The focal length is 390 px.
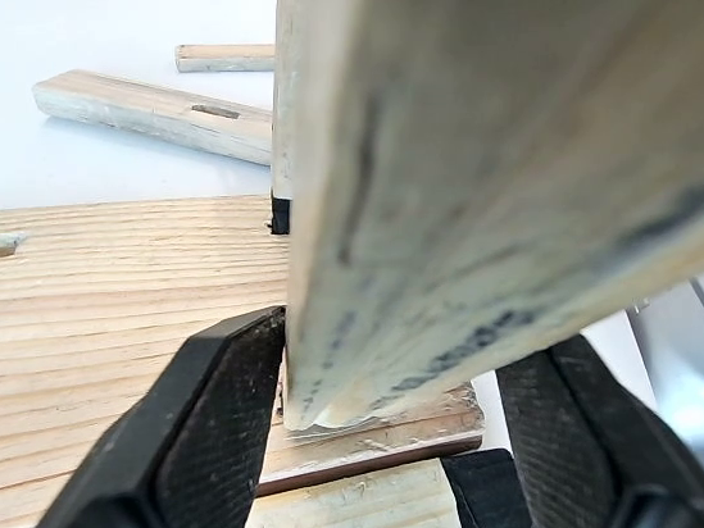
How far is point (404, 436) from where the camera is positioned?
12.0 centimetres

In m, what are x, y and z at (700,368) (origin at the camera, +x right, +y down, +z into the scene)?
(0.161, 0.048, 0.167)

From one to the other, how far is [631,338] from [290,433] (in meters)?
0.184

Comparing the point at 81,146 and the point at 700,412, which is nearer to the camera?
the point at 700,412

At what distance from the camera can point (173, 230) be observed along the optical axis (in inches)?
6.80

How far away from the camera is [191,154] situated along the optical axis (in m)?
0.249

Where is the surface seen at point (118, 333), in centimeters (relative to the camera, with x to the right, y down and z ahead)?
(-7.9, 2.4, 13.6)

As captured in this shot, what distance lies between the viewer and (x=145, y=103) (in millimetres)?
245

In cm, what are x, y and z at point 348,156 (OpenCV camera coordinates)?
(0.0, -1.3, 4.7)

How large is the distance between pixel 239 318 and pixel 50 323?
0.092 meters

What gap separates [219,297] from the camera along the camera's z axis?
151 mm

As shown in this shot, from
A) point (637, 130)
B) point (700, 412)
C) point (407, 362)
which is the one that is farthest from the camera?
point (700, 412)

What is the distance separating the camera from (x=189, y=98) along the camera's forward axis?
0.253m

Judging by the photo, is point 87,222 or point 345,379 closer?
point 345,379

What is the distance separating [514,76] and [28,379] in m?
0.152

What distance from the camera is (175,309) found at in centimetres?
14.6

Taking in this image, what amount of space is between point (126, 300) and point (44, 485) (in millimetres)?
62

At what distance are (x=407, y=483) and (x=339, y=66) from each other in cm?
11.5

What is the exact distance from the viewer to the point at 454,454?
0.405 feet

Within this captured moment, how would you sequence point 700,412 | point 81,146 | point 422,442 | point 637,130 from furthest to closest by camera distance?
point 81,146 > point 700,412 > point 422,442 > point 637,130

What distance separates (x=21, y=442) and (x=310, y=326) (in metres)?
0.102

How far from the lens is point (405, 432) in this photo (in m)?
0.121

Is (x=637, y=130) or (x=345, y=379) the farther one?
(x=345, y=379)
